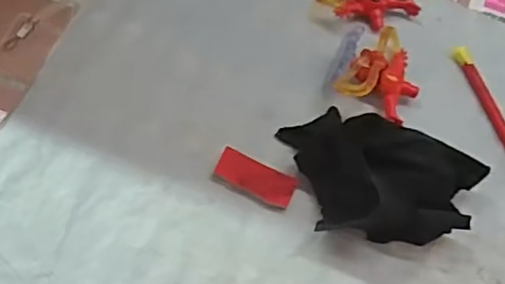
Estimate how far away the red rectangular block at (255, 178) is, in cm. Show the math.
Endpoints: (217, 160), (293, 196)
Real size ≈ 4.5 cm
Size in pixels = sqrt((293 - 217)^2 + (196 - 160)^2) = 84 px
Focal length ≈ 580 px
Depth = focal length * real size / size in pixels = 580 * 4.5 / 84 = 31.1 cm
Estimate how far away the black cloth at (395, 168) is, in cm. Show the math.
Endpoints: (274, 135), (487, 175)
Real size ≈ 11.2 cm
Size in pixels = sqrt((487 - 274)^2 + (175 - 135)^2) = 217 px
Depth = focal length * real size / size in pixels = 580 * 11.2 / 217 = 29.9 cm
